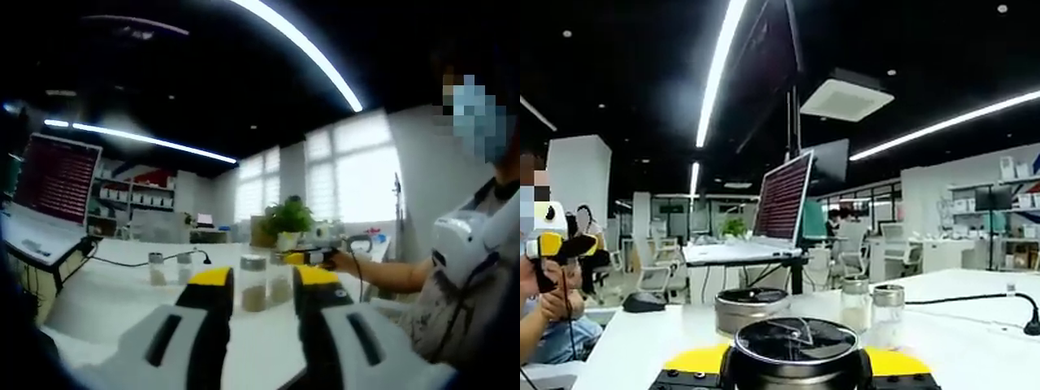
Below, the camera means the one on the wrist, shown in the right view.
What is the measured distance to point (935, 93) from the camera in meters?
2.995

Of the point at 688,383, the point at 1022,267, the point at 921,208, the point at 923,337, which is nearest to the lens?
the point at 688,383

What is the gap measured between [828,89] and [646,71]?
7.024ft

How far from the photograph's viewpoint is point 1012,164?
3541 millimetres

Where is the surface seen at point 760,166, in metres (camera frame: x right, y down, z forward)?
(-0.380, -0.571, 5.309)

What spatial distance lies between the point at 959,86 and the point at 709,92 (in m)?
3.077

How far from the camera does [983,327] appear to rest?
312mm

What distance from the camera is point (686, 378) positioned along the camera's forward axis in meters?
0.069

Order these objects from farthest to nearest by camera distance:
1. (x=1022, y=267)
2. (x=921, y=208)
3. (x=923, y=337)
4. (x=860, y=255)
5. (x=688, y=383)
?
(x=921, y=208), (x=1022, y=267), (x=860, y=255), (x=923, y=337), (x=688, y=383)

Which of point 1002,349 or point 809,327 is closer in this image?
point 809,327

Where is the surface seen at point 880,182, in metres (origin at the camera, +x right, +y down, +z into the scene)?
(1.982, -0.273, 5.143)

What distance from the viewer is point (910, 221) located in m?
4.790

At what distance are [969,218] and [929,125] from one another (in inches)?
75.08

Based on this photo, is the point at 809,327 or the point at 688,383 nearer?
the point at 688,383

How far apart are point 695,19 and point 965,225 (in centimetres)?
501.8

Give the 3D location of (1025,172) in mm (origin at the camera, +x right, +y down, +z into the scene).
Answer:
(4267, -564, 3332)

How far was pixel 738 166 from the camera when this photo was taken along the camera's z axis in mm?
5345

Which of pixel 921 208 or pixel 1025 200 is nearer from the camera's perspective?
pixel 1025 200

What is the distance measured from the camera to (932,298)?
1.763 ft

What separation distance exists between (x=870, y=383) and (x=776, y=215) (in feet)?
2.249

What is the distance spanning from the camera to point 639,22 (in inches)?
75.94

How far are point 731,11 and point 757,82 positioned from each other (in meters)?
1.443

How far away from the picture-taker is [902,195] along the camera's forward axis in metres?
4.971
